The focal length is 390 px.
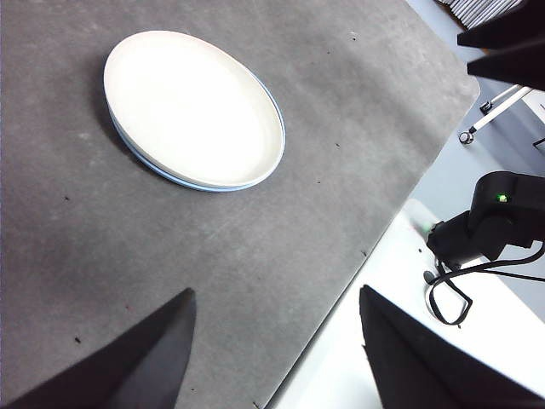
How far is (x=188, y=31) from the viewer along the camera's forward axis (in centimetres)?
51.0

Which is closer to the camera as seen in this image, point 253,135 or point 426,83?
point 253,135

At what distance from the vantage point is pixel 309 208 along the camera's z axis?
1.549 feet

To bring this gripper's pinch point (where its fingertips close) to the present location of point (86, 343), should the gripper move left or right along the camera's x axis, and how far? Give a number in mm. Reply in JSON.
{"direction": "left", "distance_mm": 150}

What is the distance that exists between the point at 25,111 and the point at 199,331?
0.259 m

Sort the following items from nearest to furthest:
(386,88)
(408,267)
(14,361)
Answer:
(14,361) → (408,267) → (386,88)

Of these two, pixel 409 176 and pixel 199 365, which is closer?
pixel 199 365

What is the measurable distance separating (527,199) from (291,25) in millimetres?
426

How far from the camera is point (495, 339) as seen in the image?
52.4cm

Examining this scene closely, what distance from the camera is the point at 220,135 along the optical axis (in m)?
0.451

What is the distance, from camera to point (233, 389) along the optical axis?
1.111 feet

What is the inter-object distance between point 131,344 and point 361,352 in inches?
14.75

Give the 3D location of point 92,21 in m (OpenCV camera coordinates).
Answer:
(-0.212, -0.209, 0.442)

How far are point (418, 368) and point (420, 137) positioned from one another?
0.632 metres

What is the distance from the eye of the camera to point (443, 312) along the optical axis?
0.505 m

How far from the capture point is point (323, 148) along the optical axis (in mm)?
531

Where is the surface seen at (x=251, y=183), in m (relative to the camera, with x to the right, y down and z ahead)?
(-0.030, -0.024, 0.425)

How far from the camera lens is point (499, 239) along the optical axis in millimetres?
463

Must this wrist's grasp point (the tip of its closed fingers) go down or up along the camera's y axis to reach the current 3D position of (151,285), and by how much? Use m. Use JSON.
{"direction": "down", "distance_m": 0.042}

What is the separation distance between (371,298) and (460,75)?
86.7 centimetres

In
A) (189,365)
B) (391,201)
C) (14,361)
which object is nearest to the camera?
(14,361)

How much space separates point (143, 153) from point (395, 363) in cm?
33.9

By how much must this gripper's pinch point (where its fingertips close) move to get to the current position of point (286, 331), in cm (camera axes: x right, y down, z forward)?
(0.7, 9.6, 26.3)

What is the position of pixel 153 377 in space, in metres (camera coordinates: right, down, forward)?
(-0.029, 0.040, 0.090)

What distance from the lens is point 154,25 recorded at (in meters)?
0.486

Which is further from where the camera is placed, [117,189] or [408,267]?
[408,267]

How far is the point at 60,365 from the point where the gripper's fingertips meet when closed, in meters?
0.249
